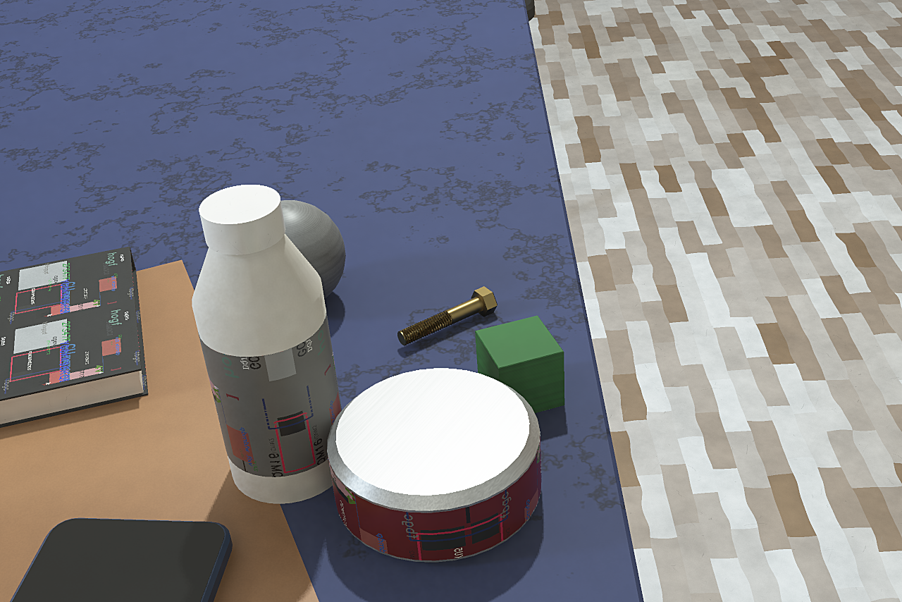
* **nearest to cam (the spot at pixel (771,130)|the can at (435,464)):** The can at (435,464)
* **the bottle at (266,347) / the bolt at (451,316) distance:** 152 millimeters
* **depth of the bolt at (451,316):** 552 millimeters
